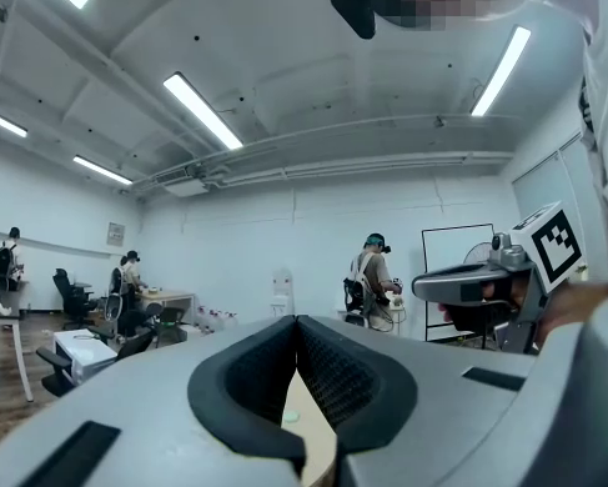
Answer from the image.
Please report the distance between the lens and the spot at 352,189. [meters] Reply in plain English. That's 3.16 meters.
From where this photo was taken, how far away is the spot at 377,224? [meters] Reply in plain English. I'd say 2.99 meters.
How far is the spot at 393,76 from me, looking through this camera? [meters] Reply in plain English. About 2.03 meters from the camera.
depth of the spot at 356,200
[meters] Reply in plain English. It's 3.12 meters away.
